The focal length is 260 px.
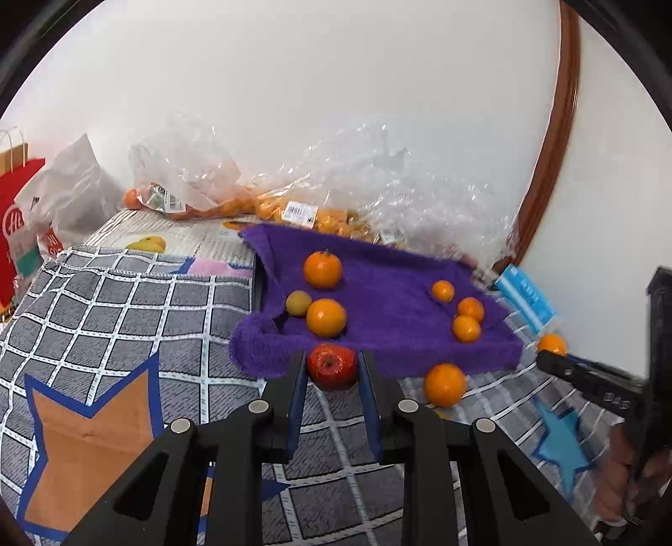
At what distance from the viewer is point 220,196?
0.35m

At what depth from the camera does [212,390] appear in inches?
6.02

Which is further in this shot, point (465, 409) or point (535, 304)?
point (535, 304)

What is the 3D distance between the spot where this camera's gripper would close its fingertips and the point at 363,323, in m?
0.14

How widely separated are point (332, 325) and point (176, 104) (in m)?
0.49

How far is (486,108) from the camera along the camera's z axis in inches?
16.64

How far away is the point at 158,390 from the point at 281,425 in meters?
0.12

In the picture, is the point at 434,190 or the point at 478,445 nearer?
the point at 478,445

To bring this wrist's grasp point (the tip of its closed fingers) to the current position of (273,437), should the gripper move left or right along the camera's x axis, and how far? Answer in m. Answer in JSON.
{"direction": "left", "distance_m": 0.017}

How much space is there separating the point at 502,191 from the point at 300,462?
0.76 metres

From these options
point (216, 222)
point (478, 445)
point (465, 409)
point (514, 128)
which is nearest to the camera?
point (478, 445)

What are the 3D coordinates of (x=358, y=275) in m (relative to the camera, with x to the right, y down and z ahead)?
(0.035, -0.022, 0.342)

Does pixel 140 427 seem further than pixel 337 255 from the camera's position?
No

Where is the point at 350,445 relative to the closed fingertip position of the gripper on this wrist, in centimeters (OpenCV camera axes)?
(1.3, 6.7, 1.9)

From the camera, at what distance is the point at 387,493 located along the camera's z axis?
124mm

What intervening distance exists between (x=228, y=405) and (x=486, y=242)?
61.9 cm

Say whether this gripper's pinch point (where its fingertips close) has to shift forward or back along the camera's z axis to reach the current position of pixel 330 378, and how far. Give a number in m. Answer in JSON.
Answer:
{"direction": "back", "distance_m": 0.024}

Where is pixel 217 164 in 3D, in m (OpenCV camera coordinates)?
(-0.160, -0.179, 0.306)

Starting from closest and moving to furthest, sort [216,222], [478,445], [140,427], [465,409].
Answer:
1. [478,445]
2. [140,427]
3. [465,409]
4. [216,222]

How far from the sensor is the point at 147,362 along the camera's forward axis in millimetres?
147

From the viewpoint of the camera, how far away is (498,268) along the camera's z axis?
694 millimetres

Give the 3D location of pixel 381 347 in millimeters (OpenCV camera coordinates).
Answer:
(38, 42, 191)

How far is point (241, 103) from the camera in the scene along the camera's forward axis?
1.183 ft

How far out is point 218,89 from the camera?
33.2cm

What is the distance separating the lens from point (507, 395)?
23.0 centimetres

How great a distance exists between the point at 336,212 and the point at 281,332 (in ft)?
0.95

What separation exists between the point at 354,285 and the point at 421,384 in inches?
5.81
